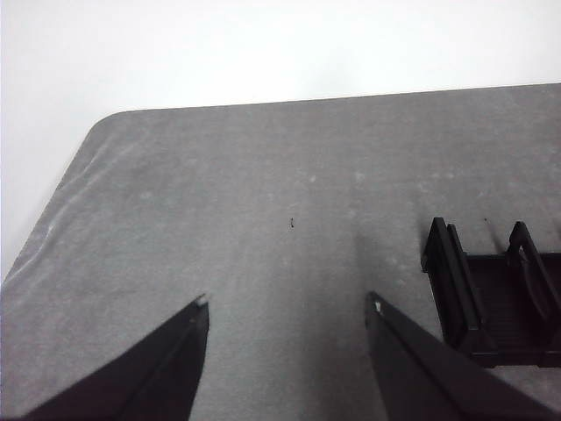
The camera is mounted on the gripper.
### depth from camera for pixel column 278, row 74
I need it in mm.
670 mm

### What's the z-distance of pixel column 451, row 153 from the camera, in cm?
57.0 cm

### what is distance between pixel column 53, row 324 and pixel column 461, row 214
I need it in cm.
48.9 cm

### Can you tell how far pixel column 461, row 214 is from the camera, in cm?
49.3 cm

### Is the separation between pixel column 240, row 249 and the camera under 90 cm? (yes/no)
Yes

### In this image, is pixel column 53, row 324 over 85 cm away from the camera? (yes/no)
No

